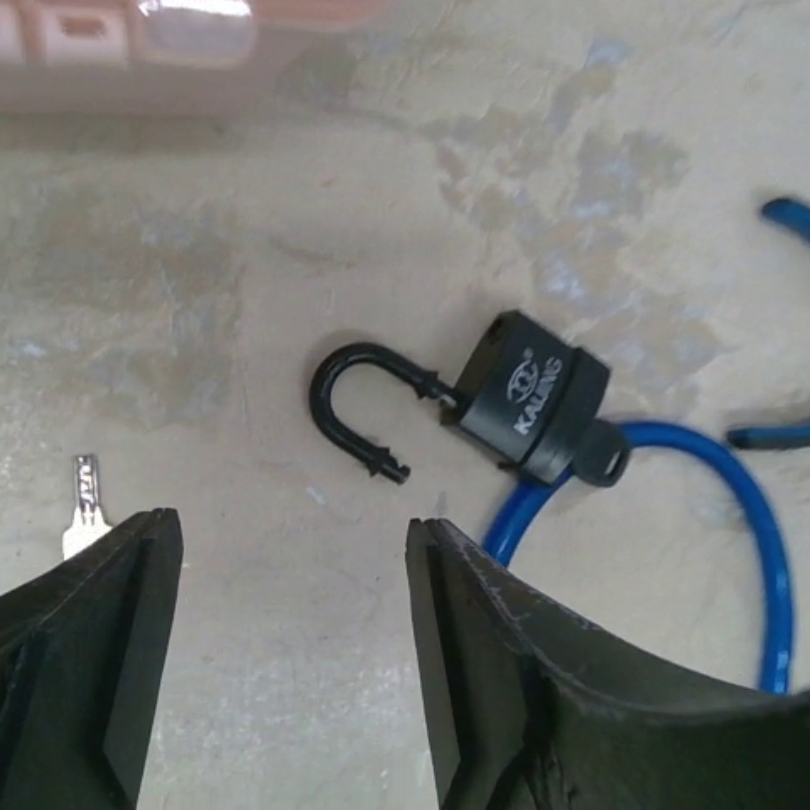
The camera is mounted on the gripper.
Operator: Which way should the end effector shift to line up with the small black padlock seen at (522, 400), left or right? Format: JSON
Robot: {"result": "right"}
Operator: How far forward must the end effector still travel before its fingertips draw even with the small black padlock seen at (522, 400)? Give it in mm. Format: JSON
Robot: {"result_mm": 105}
